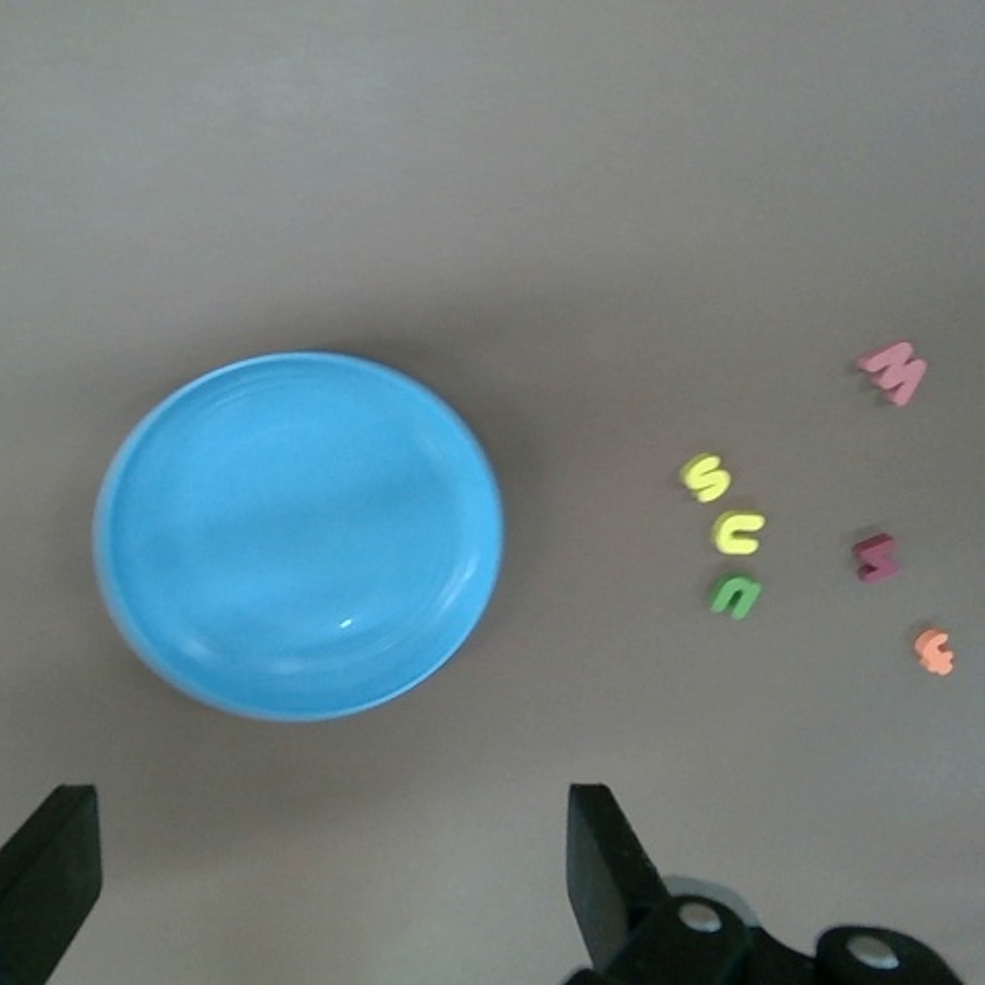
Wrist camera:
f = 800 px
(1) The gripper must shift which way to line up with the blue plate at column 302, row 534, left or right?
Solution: Left
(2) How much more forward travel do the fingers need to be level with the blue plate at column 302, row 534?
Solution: 9.9 in
